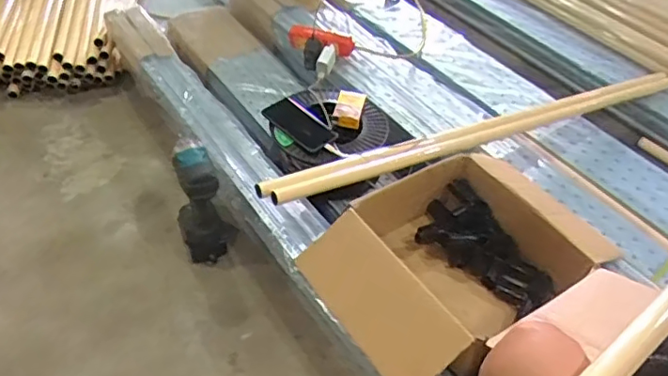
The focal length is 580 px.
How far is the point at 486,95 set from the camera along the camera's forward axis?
144.6cm

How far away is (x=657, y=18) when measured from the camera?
1656mm

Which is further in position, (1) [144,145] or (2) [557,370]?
(1) [144,145]

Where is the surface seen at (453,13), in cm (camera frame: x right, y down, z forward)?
(34.4, -50.2, 168.7)

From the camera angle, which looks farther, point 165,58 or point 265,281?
point 165,58

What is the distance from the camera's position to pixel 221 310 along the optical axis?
1.080 meters

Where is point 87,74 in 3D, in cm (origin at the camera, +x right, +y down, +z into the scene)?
(-61.0, -28.1, 144.0)

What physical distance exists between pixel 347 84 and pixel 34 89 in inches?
30.77

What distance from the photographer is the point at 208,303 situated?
3.602 ft

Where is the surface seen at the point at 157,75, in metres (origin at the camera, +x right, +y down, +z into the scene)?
(-0.393, -0.250, 1.293)

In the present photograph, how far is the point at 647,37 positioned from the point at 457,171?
34.83 inches

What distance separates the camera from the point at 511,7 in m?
1.736

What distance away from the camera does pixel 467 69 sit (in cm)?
149.4

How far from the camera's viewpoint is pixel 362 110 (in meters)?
1.194

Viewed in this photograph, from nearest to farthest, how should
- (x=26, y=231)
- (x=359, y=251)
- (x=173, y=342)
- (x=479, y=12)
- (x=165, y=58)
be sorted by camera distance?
(x=359, y=251) → (x=173, y=342) → (x=26, y=231) → (x=165, y=58) → (x=479, y=12)

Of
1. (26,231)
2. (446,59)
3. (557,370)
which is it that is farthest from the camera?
(446,59)

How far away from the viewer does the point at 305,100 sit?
1.211 metres

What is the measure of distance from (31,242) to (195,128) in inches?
15.80

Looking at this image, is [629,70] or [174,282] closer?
[174,282]

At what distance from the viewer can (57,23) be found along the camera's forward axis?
4.960ft

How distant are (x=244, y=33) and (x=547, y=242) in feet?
3.072

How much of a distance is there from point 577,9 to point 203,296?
1344 mm

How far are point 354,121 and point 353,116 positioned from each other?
12mm
